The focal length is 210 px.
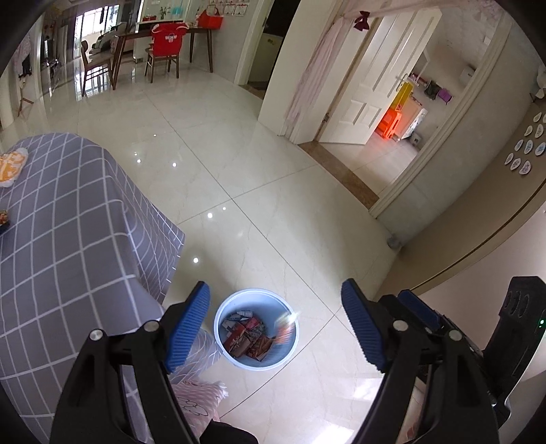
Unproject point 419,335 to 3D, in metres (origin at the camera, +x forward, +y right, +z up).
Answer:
(0.064, 0.061, -0.045)

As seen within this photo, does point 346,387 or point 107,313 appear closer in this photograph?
point 107,313

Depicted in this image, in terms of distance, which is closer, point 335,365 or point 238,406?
point 238,406

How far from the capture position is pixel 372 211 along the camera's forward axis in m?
1.40

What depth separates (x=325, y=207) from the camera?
128.6 centimetres

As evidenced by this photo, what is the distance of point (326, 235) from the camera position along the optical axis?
1.16m

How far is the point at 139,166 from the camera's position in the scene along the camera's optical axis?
3.400ft

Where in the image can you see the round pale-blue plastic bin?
(254, 362)

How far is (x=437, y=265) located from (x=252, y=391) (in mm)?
858

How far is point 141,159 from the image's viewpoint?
3.516 ft

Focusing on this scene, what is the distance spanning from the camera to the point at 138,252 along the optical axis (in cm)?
22.6

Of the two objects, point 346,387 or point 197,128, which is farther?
point 197,128

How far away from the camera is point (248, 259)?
93.6cm

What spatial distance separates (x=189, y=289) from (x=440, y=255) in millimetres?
1039

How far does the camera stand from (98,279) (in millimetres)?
107

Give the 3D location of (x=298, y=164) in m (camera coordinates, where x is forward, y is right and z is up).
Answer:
(1.468, 0.172, 0.462)

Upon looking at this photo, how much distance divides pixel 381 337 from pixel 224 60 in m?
3.09

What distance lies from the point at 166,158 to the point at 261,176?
24.48 inches

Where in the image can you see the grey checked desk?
[68, 239]
